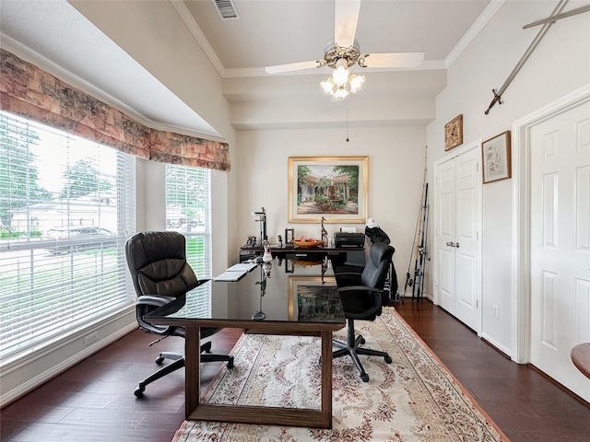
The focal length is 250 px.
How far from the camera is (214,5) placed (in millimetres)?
2238

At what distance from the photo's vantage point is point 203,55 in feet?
9.09

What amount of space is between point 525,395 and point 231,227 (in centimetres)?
338

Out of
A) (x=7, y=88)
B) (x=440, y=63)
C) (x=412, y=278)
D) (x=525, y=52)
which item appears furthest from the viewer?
(x=412, y=278)

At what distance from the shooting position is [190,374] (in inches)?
56.4

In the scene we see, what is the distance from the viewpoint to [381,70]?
10.3 feet

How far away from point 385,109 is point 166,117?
112 inches

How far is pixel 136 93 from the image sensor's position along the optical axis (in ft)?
7.32

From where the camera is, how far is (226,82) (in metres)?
3.32

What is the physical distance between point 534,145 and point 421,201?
5.94 feet

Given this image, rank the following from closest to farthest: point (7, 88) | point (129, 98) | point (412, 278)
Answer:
point (7, 88) → point (129, 98) → point (412, 278)

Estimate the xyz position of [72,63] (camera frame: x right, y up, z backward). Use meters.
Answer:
(-1.62, 1.15, -1.78)

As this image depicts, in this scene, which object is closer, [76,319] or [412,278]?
[76,319]

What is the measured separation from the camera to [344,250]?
3.44m

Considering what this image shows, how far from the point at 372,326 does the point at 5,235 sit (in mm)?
3117

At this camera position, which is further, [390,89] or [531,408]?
[390,89]

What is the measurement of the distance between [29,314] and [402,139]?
14.8 ft

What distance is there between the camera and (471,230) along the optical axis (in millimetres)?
2648

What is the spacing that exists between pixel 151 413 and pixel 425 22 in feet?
13.0

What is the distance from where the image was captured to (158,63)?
200 centimetres

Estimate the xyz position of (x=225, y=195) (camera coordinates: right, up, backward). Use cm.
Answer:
(-99, 36, -348)

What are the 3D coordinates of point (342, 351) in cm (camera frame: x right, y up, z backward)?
(38, -104, -196)

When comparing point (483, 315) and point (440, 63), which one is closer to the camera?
point (483, 315)
